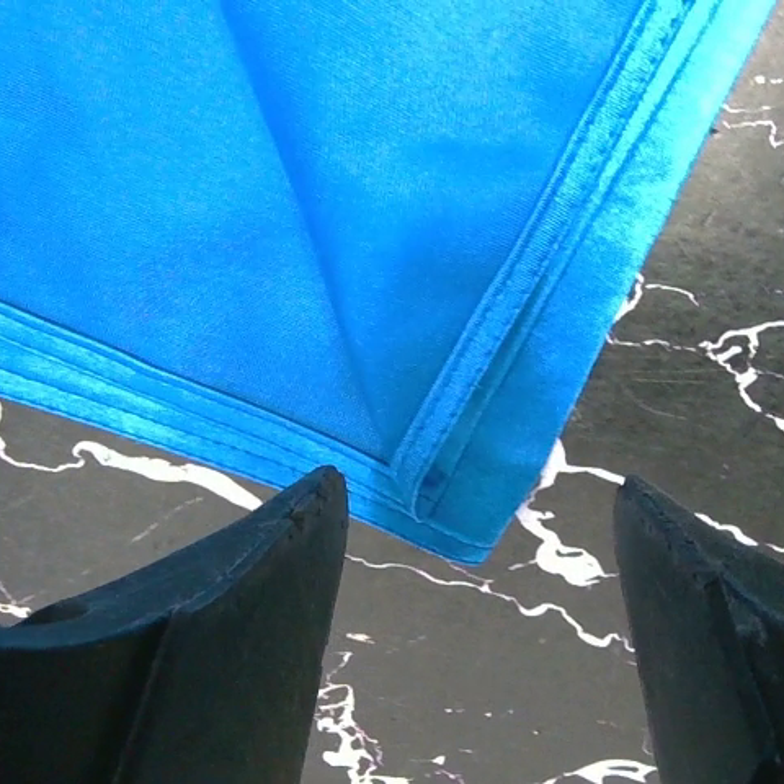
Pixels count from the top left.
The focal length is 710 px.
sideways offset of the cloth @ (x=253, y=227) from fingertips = 48 millimetres to the left
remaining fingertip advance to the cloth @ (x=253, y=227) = 42 millimetres
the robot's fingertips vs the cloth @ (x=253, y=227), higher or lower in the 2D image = lower
